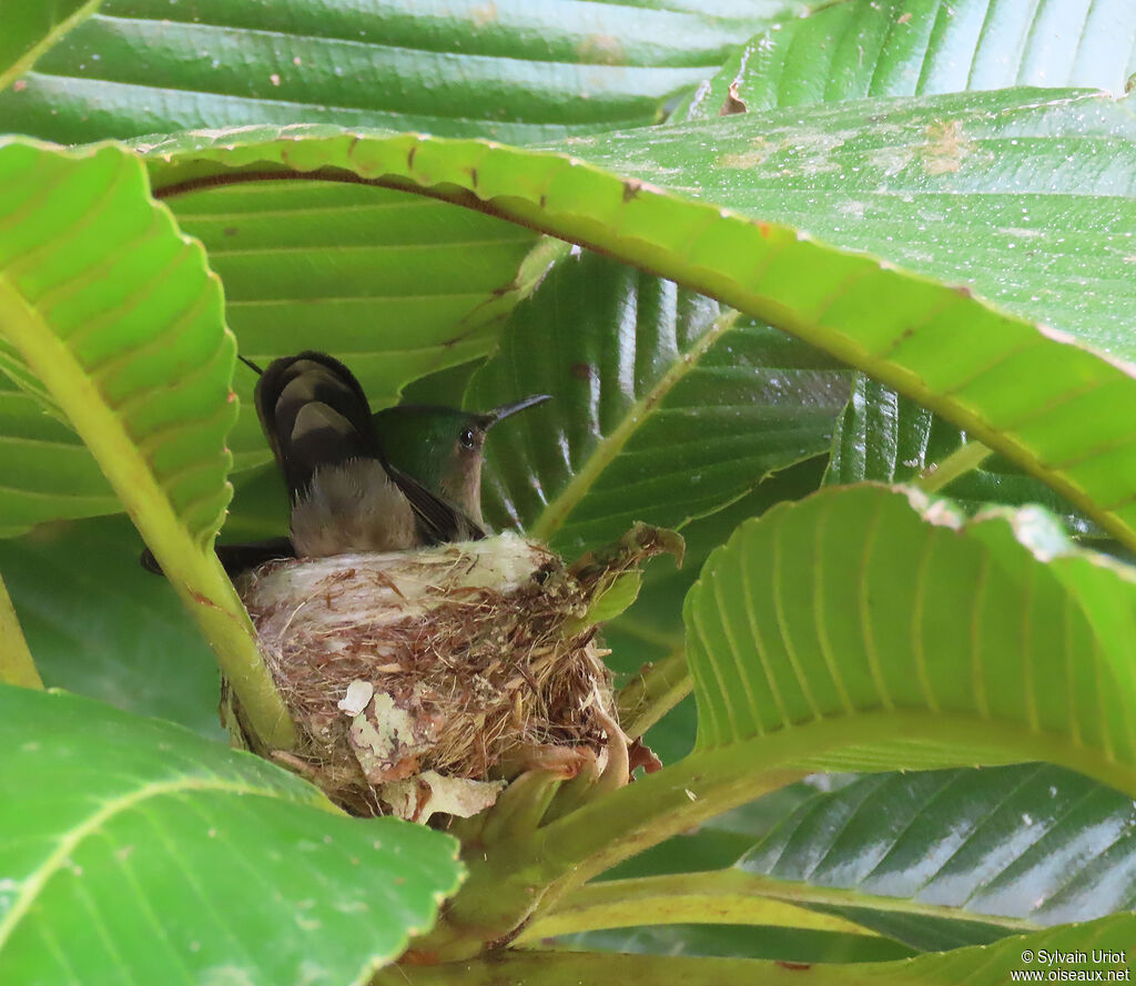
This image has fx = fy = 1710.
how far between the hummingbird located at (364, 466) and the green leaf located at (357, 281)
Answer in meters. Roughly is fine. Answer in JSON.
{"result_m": 0.05}
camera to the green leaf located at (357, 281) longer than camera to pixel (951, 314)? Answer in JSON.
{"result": true}
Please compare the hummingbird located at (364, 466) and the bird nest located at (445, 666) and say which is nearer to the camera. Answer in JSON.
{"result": "bird nest"}
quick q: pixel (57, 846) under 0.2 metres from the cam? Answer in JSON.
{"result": true}
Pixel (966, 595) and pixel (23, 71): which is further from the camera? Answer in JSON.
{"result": "pixel (23, 71)"}
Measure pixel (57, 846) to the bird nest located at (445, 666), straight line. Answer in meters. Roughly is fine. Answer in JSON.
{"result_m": 0.09}
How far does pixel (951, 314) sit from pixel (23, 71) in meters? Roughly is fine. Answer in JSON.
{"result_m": 0.15}
